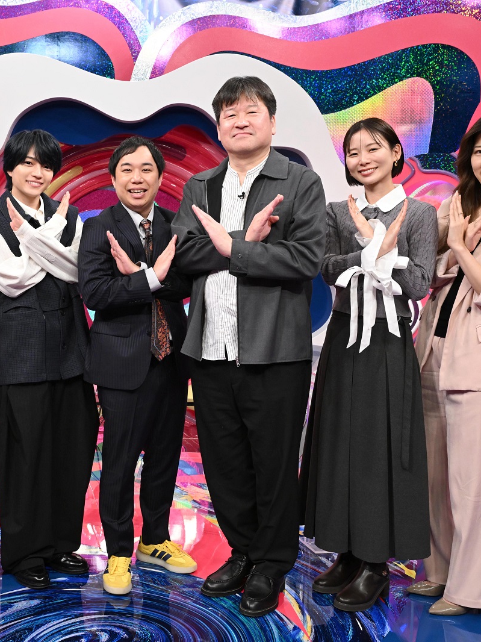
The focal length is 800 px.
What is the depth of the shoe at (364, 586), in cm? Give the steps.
Edge pixels: (385, 563), (346, 611)
Real span across the line of sight ≈ 22.2 cm
Span in pixels = sqrt((385 - 346)^2 + (611 - 563)^2) = 62 px
Depth = focal length * real span / span in pixels = 800 * 22.2 / 62 = 286.5 cm
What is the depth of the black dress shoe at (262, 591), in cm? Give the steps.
Edge pixels: (262, 573), (250, 616)
Real span across the line of sight ≈ 16.0 cm
Span in pixels = sqrt((262 - 250)^2 + (616 - 573)^2) = 45 px
Depth = focal length * real span / span in pixels = 800 * 16.0 / 45 = 284.4 cm
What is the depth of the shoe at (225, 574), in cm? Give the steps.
Edge pixels: (204, 594), (247, 557)
Real span across the line of sight ≈ 21.4 cm
Span in pixels = sqrt((247 - 204)^2 + (594 - 557)^2) = 57 px
Depth = focal length * real span / span in pixels = 800 * 21.4 / 57 = 300.4 cm
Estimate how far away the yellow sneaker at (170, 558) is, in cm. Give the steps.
Edge pixels: (137, 545), (196, 565)
Real span across the line of sight ≈ 25.0 cm
Span in pixels = sqrt((196 - 137)^2 + (565 - 545)^2) = 62 px
Depth = focal length * real span / span in pixels = 800 * 25.0 / 62 = 322.6 cm
